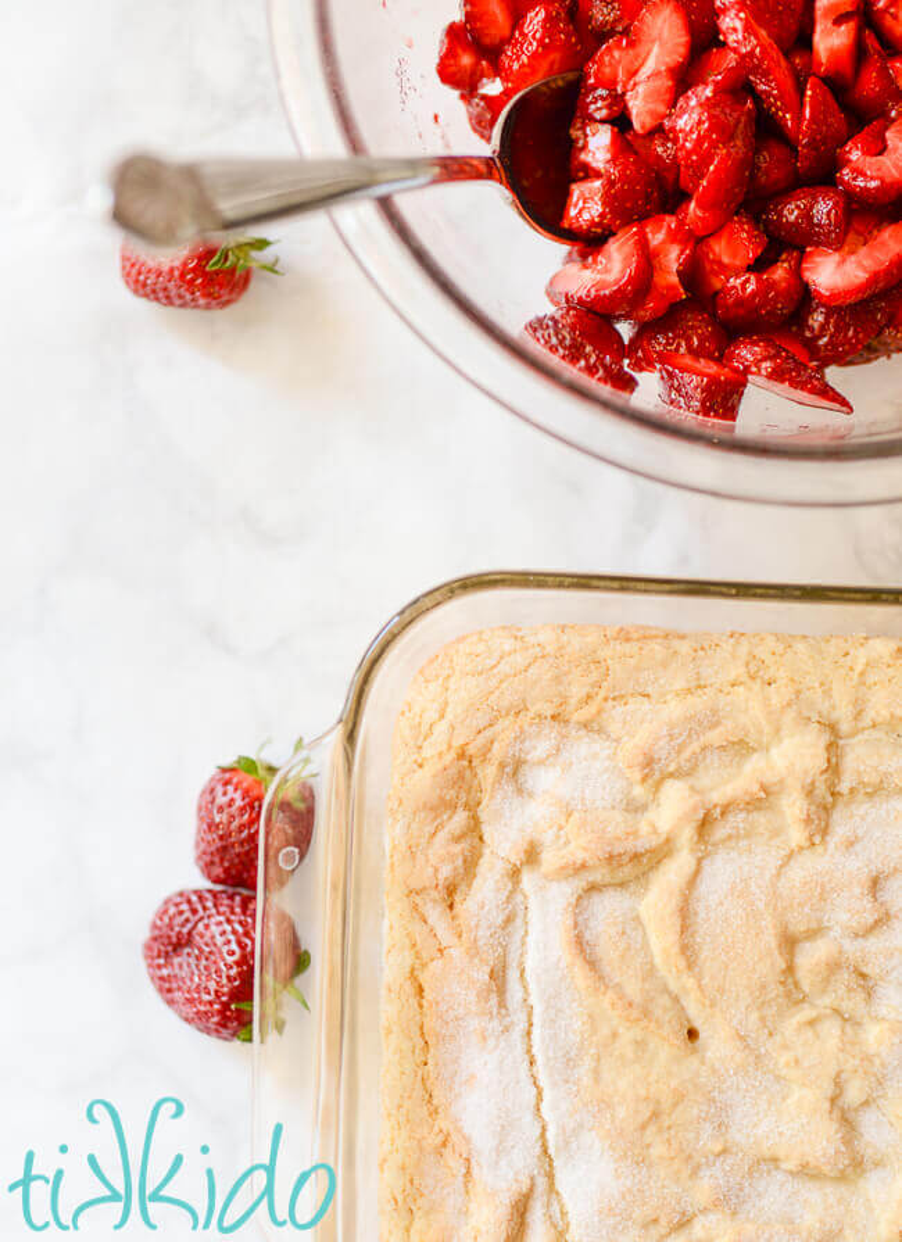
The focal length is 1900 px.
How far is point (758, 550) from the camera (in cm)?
56.5
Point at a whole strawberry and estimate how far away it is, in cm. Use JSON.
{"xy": [196, 272], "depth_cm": 55.7}
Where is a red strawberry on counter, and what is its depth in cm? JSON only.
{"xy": [217, 958], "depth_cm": 55.2}
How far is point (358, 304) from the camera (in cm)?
57.4
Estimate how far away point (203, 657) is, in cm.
57.9
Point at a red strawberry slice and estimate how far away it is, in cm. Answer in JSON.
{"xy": [783, 373], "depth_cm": 48.2}
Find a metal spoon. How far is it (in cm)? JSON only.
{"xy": [337, 182], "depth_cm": 44.7}
